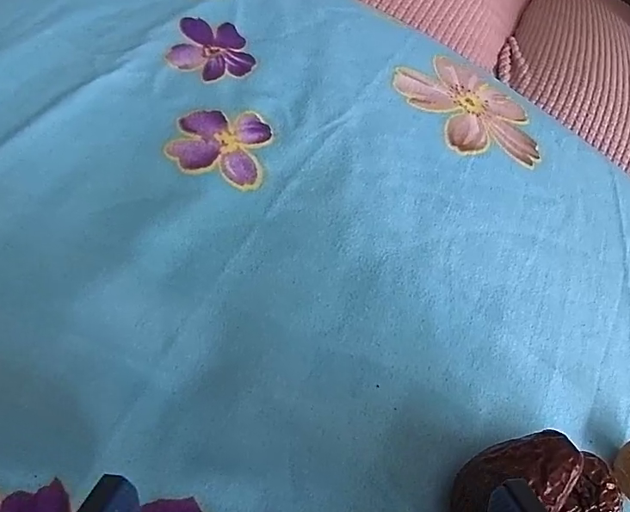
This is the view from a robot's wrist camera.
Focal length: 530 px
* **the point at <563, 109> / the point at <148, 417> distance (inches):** 14
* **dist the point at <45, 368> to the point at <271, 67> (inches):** 7
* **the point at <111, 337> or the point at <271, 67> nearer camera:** point at <111, 337>
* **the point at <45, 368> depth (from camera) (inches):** 5
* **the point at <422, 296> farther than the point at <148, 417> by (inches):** 2
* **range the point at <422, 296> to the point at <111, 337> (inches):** 4
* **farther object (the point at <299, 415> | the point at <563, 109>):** point at <563, 109>
